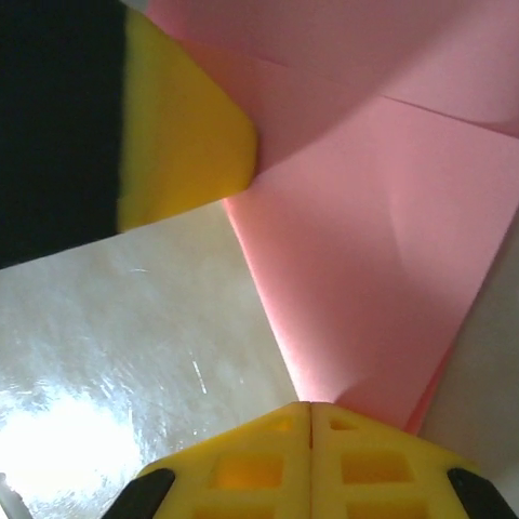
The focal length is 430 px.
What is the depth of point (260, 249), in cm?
10.7
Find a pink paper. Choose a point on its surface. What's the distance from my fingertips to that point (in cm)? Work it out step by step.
Where the fingertips would meet: pixel (311, 424), depth ≈ 9.3 cm
Pink paper: pixel (371, 222), depth ≈ 9.0 cm
Ahead = object depth - fingertip depth = 9.0 - 9.3 = -0.3 cm
Right of the fingertips ≈ 1.3 cm
Down from the fingertips ≈ -4.4 cm
Straight-line distance = √(ahead² + right² + down²) = √((-0.3)² + 1.3² + (-4.4)²) = 4.6 cm
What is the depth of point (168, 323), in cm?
13.0
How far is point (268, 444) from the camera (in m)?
0.071
